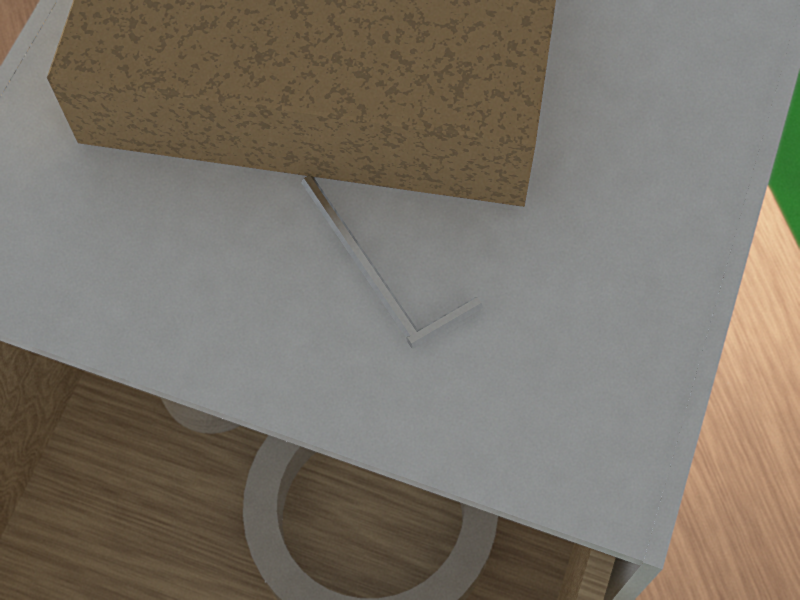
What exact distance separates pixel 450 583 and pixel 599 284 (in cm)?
15.1

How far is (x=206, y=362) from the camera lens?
14.97 inches

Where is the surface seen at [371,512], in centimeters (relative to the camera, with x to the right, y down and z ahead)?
(-1.2, 9.0, 51.2)

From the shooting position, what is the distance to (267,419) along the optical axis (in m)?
0.372

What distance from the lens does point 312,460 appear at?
0.521m

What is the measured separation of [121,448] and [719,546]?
1.968ft

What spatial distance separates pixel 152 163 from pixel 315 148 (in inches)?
2.38

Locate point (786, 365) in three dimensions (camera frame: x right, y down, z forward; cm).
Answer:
(33.1, 5.6, 103.4)

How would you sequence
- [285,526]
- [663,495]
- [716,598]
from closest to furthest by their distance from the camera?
[663,495]
[285,526]
[716,598]

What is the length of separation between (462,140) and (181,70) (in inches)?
3.56

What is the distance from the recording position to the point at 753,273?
1070 mm

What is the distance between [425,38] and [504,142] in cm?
4.4

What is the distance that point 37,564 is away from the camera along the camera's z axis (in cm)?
50.4

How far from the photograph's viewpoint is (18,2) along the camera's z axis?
47.17 inches

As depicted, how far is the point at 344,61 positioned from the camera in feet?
1.240

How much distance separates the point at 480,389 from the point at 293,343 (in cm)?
6.1

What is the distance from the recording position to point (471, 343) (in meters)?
0.382

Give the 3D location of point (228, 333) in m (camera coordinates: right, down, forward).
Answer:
(-0.055, 0.011, 0.384)

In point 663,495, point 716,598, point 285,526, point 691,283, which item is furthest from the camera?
point 716,598

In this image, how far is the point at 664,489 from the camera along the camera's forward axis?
36.2 centimetres

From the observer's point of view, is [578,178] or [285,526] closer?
[578,178]

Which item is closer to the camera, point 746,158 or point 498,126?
point 498,126
